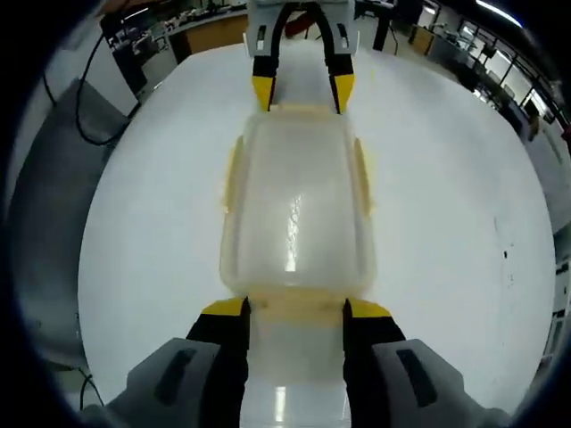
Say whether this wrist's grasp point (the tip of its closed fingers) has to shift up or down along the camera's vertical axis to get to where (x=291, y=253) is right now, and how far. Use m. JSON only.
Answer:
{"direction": "up", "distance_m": 0.030}

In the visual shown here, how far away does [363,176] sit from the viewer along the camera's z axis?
0.511 feet

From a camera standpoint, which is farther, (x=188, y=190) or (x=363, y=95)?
(x=363, y=95)

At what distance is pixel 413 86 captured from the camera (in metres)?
0.233

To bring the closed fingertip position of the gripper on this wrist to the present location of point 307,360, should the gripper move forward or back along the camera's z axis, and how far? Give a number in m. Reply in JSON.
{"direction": "back", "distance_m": 0.021}

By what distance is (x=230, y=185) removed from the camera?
15.2 centimetres

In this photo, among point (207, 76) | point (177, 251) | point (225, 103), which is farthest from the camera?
point (207, 76)

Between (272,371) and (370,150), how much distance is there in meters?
0.211

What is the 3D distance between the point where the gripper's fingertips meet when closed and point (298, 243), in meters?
0.038

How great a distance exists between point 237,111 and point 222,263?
0.558 feet

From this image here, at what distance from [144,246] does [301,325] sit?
5.97 inches

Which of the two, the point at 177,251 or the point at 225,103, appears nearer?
the point at 177,251

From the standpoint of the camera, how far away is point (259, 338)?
0.112 metres

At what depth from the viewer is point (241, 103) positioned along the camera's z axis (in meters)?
0.195

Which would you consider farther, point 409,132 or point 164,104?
point 164,104

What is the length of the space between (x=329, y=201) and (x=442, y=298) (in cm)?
13.7

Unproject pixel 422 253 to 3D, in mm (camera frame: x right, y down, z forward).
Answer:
(110, 31, 132)

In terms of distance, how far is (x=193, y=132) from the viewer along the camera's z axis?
0.180 metres

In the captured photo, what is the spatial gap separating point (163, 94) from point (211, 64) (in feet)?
0.363

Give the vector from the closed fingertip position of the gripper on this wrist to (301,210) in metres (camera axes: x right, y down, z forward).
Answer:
(-0.006, -0.060, 0.015)

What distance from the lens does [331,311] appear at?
118 mm

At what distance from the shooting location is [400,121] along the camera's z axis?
7.41 inches

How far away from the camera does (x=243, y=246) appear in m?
0.133

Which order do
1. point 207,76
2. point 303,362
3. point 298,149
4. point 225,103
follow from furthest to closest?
1. point 207,76
2. point 225,103
3. point 298,149
4. point 303,362

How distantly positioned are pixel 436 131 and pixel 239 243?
28.3 centimetres

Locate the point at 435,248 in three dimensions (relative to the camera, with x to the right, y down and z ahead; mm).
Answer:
(128, 28, 133)

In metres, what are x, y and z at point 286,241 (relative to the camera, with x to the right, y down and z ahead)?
(-0.005, 0.017, 0.134)
